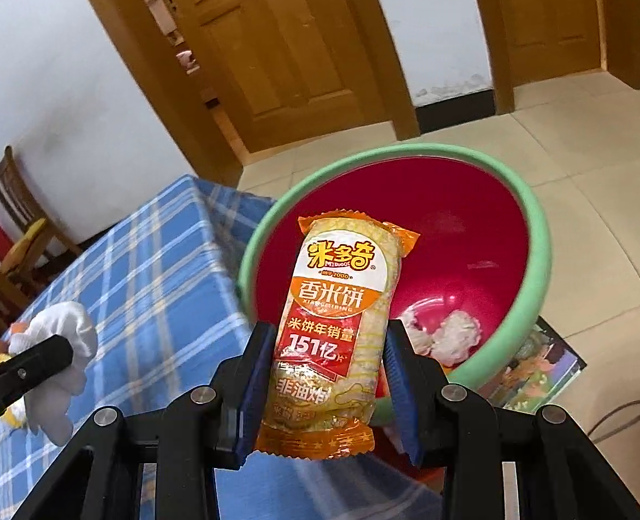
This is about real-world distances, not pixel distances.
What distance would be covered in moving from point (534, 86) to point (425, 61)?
67.2 centimetres

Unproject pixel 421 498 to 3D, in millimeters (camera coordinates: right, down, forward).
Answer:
(74, 182, 201)

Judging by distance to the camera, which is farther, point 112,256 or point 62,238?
point 62,238

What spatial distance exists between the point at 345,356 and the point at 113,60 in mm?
1482

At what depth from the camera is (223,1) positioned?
43.73 inches

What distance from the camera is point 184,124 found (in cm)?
124.8

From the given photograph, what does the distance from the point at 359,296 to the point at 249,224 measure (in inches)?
16.77

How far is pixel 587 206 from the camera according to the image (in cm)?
74.7

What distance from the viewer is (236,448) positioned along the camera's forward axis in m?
0.067

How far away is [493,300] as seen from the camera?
381mm

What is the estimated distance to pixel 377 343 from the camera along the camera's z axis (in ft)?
0.362

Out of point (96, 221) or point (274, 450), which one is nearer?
point (274, 450)

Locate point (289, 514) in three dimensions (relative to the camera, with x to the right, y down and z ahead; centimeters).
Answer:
(-1.6, 12.1, 12.7)

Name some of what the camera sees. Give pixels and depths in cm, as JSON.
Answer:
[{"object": "rice cracker packet", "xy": [339, 323], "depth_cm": 11.1}, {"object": "colourful booklet", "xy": [536, 366], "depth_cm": 35.4}]

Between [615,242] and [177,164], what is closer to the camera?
[615,242]

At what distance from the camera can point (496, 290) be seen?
14.38 inches

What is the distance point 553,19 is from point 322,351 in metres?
1.824

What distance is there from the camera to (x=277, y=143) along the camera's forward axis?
165.4 centimetres
